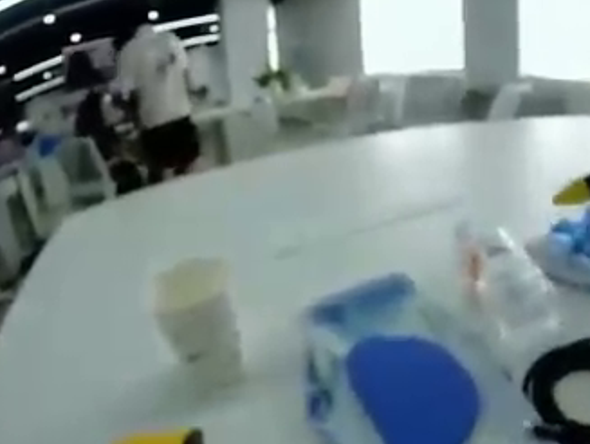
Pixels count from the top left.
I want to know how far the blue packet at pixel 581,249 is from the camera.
29.6 centimeters
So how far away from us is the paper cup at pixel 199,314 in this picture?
24.8 centimeters
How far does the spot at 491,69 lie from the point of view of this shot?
259.8 centimeters
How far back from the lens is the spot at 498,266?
28.1 centimeters
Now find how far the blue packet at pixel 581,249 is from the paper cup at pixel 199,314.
34.8 centimeters
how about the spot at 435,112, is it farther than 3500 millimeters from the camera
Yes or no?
no
